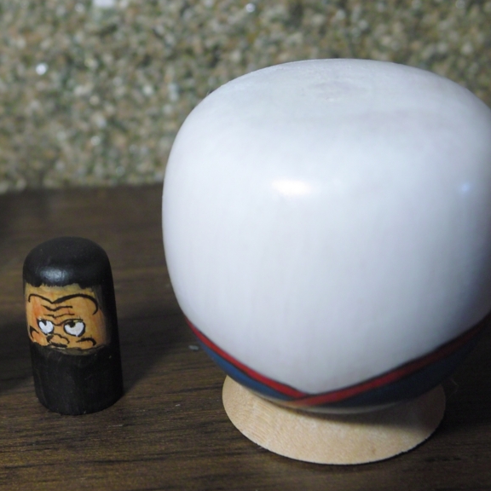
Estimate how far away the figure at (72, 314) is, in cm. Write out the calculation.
Edge pixels: (64, 236), (82, 414)
True size ≈ 2.8 cm
Size in the image = √((82 − 64)² + (414 − 236)²) = 179 px
Focal length ≈ 920 px
Depth = focal length × true size ÷ size in the image = 920 × 2.8 ÷ 179 = 14.4 cm
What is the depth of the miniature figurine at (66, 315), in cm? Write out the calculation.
Edge pixels: (64, 236), (81, 414)
True size ≈ 2.8 cm
Size in the image = √((81 − 64)² + (414 − 236)²) = 179 px
Depth = focal length × true size ÷ size in the image = 920 × 2.8 ÷ 179 = 14.4 cm
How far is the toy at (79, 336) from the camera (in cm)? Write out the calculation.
Edge pixels: (62, 237), (82, 414)
True size ≈ 2.8 cm
Size in the image = √((82 − 62)² + (414 − 237)²) = 178 px
Depth = focal length × true size ÷ size in the image = 920 × 2.8 ÷ 178 = 14.5 cm
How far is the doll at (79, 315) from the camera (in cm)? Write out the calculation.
Edge pixels: (62, 236), (82, 413)
True size ≈ 2.8 cm
Size in the image = √((82 − 62)² + (413 − 236)²) = 178 px
Depth = focal length × true size ÷ size in the image = 920 × 2.8 ÷ 178 = 14.5 cm
